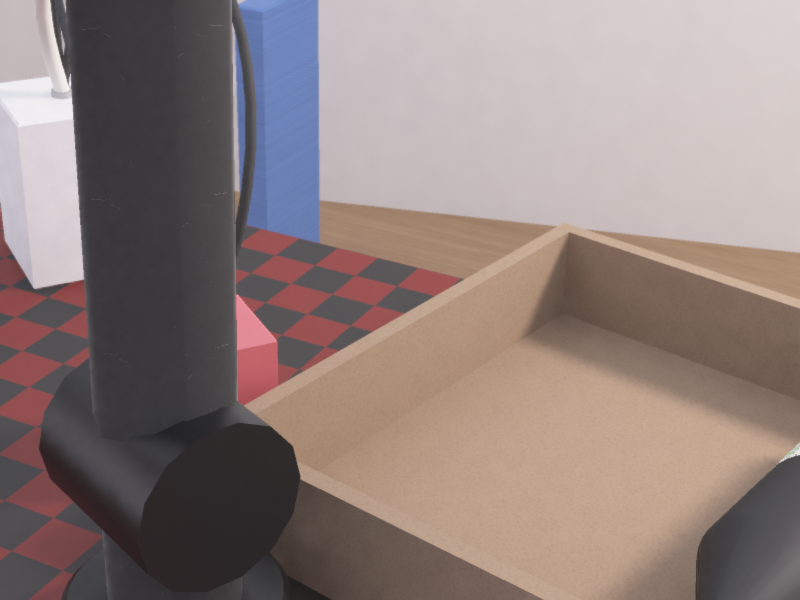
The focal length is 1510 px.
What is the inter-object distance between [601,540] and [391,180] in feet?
8.453

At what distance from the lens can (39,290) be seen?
1.235 metres

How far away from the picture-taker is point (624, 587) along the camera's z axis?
90.2cm

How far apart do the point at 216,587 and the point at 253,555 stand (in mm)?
25

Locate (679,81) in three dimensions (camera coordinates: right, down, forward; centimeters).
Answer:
(59.8, -46.7, 322.5)

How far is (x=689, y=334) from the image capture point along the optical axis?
113.9 cm

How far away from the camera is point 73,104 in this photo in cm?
70.0

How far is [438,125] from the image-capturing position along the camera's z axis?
339.2 cm

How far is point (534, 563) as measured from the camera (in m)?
0.921

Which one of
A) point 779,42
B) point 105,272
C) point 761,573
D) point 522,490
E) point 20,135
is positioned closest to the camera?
point 105,272

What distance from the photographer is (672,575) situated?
91.3cm

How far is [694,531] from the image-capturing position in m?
0.953

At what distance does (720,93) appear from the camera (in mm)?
3217

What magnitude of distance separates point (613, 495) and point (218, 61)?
1.453 ft

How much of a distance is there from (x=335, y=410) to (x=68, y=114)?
0.363 m

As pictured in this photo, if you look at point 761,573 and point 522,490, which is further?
point 522,490

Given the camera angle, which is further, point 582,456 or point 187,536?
point 582,456

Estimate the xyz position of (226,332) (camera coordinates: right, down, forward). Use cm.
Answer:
(-8.6, 1.6, 75.0)

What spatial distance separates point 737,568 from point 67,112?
25.92 inches

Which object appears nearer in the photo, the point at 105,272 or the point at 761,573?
the point at 105,272

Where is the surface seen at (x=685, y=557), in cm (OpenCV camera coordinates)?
(17.6, 15.9, 92.9)

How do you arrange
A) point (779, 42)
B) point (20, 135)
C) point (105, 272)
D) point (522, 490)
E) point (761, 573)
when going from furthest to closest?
1. point (779, 42)
2. point (20, 135)
3. point (522, 490)
4. point (761, 573)
5. point (105, 272)

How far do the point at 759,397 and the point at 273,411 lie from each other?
375mm
